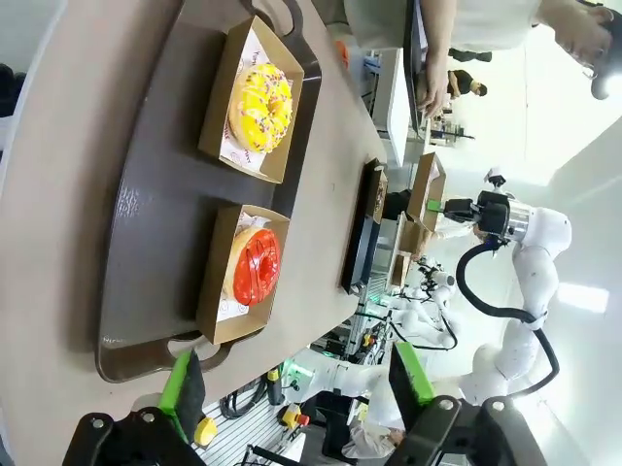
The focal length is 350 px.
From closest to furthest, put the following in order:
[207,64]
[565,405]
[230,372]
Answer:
[207,64]
[230,372]
[565,405]

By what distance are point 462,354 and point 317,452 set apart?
207.7 cm

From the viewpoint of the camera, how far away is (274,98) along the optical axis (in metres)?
0.35

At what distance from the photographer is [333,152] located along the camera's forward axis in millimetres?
713

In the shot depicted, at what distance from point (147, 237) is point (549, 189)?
14.472 feet

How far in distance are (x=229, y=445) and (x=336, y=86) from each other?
2.964 ft

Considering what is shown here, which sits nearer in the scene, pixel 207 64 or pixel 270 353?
pixel 207 64

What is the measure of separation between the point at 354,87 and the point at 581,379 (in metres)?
2.79

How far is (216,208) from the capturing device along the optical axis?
1.199ft

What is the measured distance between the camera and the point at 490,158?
3817 mm

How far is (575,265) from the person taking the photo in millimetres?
2563

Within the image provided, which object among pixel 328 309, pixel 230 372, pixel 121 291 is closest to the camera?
pixel 121 291

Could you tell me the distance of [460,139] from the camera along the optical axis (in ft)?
12.93

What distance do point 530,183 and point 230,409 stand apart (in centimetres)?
417.6

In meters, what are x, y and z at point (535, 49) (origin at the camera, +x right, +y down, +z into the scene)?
(2.802, -2.320, 3.162)

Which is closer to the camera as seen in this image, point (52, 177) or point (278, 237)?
point (52, 177)

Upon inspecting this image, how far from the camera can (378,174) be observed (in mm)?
975

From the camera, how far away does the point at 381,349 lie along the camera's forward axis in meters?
3.04

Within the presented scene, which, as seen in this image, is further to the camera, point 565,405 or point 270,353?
point 565,405

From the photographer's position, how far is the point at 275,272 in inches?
17.53

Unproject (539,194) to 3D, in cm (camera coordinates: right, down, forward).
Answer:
(281.2, -54.5, 354.7)

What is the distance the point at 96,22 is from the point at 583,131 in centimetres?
416.2

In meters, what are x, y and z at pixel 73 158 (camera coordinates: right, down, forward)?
(-0.156, -0.055, 0.198)
